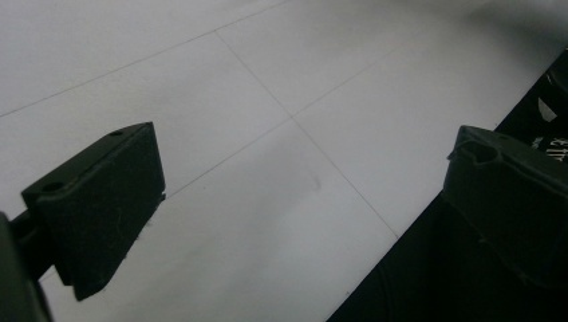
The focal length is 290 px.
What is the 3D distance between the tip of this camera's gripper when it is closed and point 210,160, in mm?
88

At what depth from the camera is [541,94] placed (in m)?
0.289

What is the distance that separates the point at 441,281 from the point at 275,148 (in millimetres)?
136

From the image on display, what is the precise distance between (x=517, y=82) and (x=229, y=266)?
32.0 centimetres

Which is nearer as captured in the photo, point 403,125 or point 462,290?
point 462,290

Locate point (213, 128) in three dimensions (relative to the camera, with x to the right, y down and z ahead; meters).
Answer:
(-0.046, -0.022, 0.189)

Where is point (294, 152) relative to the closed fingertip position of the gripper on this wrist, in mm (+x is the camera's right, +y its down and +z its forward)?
(2, -1, 88)

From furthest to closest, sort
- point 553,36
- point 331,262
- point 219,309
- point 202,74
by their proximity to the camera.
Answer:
point 553,36, point 202,74, point 331,262, point 219,309

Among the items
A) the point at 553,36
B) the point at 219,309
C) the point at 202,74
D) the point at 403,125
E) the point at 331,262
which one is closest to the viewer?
the point at 219,309

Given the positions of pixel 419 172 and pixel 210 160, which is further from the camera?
pixel 419 172

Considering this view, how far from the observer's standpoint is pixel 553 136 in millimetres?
269

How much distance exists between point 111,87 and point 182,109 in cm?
4.6

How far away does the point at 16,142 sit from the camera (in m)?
0.159

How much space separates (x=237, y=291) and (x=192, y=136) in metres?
0.096

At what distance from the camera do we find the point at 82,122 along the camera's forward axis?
17.1 centimetres

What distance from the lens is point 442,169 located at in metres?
0.218

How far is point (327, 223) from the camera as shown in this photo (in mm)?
181

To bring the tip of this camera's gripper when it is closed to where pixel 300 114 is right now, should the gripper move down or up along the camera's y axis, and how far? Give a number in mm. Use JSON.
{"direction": "up", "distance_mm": 29}

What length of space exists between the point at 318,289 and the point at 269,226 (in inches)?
1.75

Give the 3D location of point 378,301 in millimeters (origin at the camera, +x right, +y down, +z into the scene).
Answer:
(55, 82, 170)

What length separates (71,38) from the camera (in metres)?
0.193

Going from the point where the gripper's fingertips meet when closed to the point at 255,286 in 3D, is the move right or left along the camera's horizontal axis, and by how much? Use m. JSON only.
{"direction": "left", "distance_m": 0.020}

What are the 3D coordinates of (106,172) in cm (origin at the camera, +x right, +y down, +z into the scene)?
(-4.0, 0.2, 6.5)

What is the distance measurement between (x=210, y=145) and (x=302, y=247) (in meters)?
0.084

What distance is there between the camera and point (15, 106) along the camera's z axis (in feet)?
0.546

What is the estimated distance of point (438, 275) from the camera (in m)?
0.185
